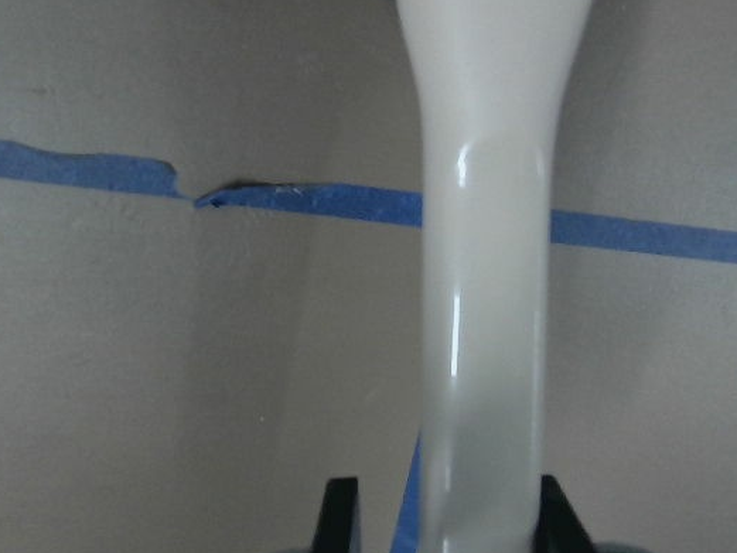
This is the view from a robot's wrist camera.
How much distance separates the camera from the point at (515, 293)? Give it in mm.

118mm

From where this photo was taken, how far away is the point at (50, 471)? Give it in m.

0.214m

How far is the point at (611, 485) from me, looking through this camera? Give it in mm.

232mm

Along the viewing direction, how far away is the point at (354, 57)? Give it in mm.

160mm

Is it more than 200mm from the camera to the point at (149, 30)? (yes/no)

No

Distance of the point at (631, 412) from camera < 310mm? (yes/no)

Yes

